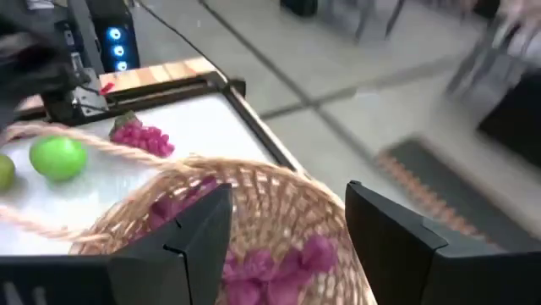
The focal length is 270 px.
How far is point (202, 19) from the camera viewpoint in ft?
9.719

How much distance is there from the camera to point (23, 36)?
197mm

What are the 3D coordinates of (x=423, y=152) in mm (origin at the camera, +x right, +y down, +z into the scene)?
(1132, 20, 2004)

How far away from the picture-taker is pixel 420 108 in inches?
94.60

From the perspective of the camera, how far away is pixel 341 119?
2133 millimetres

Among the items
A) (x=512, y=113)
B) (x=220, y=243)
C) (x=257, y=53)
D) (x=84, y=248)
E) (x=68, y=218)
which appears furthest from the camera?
(x=257, y=53)

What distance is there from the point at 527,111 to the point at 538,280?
2609 mm

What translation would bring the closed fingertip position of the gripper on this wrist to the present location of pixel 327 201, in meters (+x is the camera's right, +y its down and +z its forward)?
(0.062, 0.044, 0.229)

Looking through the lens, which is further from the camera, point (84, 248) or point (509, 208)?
point (509, 208)

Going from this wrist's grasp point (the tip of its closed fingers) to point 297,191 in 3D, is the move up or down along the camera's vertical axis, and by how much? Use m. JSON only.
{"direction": "down", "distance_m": 0.036}

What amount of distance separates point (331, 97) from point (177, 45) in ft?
4.888

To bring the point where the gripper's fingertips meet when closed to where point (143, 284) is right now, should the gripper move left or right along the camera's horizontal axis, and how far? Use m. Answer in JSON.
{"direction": "left", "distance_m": 0.030}

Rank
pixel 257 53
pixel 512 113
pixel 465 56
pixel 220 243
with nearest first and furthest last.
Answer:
pixel 220 243 → pixel 512 113 → pixel 257 53 → pixel 465 56

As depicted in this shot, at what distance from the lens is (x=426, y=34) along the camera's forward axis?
3629 mm

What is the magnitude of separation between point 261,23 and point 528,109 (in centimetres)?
253.4

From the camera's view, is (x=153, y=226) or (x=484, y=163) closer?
(x=153, y=226)

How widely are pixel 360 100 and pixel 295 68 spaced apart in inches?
26.28

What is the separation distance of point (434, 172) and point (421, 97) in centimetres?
96.3

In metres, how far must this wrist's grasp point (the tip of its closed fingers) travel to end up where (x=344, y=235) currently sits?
0.266

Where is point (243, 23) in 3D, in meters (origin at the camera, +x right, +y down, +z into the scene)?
(-0.287, -1.407, 3.043)

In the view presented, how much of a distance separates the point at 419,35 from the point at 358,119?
227.3cm

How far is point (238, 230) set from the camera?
0.417 m

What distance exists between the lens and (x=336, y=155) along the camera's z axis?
186.1cm

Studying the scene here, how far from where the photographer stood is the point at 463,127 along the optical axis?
7.533ft

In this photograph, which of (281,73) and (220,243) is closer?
(220,243)

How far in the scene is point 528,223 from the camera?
5.516ft

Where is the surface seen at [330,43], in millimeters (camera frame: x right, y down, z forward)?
(674, -1171, 3015)
